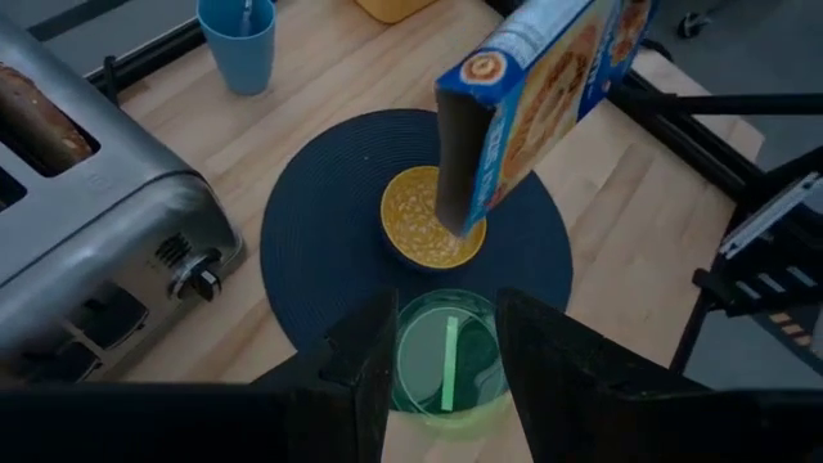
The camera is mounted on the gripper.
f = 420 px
Determine how far the end effector tips are from the blue cup. Answer: 443 millimeters
